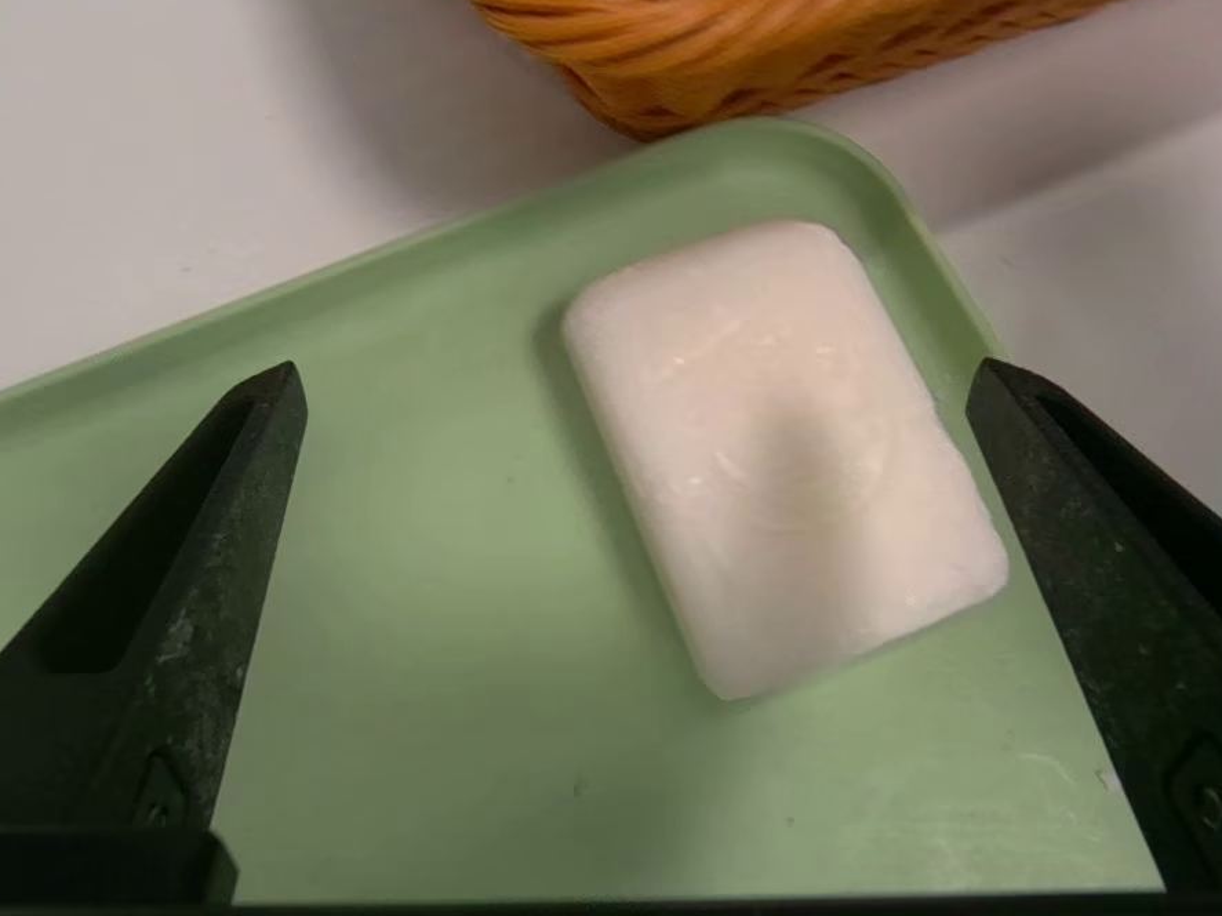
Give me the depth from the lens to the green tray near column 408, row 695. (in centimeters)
18.1

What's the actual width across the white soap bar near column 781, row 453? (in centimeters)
6.2

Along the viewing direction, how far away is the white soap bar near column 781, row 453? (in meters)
0.166

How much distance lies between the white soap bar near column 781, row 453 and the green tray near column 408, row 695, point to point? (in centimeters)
8.9

